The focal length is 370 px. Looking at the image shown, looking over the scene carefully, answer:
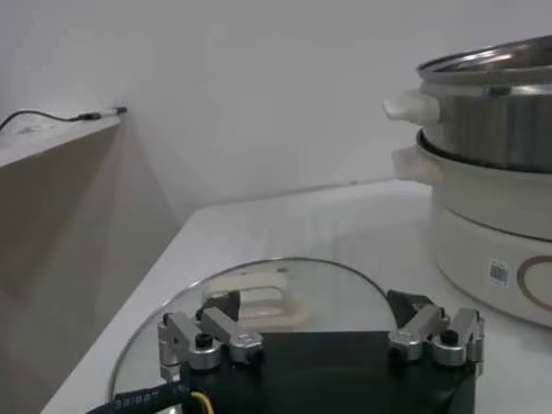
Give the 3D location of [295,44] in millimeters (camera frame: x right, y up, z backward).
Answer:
(33, 279, -636)

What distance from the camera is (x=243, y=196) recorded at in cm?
75.8

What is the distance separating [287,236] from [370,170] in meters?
0.242

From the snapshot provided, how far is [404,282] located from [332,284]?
8.2 centimetres

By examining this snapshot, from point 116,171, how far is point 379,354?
73.3 centimetres

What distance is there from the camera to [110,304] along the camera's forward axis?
0.911 metres

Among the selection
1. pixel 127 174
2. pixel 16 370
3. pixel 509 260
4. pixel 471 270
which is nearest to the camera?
pixel 509 260

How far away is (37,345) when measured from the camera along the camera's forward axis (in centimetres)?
99.6

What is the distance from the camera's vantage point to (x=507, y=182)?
27.5 centimetres

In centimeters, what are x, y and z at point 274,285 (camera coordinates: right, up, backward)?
(-0.1, -7.2, -34.0)

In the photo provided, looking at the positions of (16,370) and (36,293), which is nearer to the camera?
(36,293)

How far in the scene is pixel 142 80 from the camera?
69.4 centimetres

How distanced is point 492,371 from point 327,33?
0.551 metres

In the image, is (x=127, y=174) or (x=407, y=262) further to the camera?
(x=127, y=174)

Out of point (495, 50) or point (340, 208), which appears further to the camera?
point (340, 208)

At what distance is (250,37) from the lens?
2.105 feet

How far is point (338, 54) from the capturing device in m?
0.633

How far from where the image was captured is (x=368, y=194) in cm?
66.1

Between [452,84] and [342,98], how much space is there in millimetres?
383

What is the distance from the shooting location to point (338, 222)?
58.6cm

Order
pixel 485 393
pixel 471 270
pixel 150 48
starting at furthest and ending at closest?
pixel 150 48
pixel 471 270
pixel 485 393

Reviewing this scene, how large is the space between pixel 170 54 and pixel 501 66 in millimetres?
530

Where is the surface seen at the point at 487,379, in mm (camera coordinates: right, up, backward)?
(167, -136, -280)
